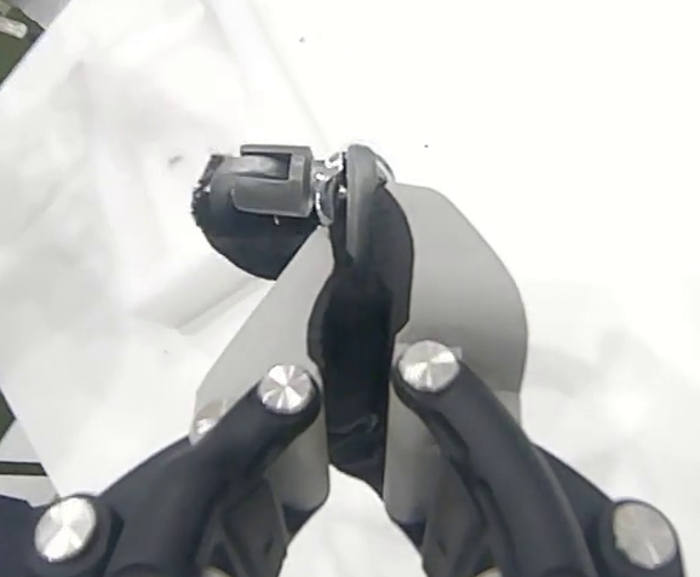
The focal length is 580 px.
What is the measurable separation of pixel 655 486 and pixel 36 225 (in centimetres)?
50.3

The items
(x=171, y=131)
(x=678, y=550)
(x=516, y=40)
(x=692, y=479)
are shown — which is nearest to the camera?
(x=678, y=550)

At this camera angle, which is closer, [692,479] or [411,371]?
[411,371]

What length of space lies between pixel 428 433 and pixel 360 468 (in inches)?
2.09

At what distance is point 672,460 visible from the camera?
269 millimetres

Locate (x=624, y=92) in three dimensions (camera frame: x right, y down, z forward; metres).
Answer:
(0.160, -0.114, 0.323)

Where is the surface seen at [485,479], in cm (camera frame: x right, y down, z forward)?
(1.7, 2.4, 7.5)

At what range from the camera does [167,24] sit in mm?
501

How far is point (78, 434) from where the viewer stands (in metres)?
0.422

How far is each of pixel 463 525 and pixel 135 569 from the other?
4.2 cm

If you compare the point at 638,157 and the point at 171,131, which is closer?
the point at 638,157

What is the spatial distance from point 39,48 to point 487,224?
534mm

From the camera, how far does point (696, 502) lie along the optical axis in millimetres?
261

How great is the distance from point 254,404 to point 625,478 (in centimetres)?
25.0

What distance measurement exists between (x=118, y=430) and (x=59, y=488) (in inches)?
2.46

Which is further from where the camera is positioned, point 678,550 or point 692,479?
point 692,479

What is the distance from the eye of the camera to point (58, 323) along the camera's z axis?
46.2cm

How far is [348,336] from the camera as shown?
0.386 ft

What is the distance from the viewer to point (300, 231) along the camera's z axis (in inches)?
4.82

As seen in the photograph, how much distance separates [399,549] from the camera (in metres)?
0.309

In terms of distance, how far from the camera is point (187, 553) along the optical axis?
0.225 ft

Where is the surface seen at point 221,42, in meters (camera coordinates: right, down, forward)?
(-0.106, -0.203, 0.463)

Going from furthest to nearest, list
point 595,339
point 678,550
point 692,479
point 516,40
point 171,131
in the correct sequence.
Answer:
point 171,131 → point 516,40 → point 595,339 → point 692,479 → point 678,550
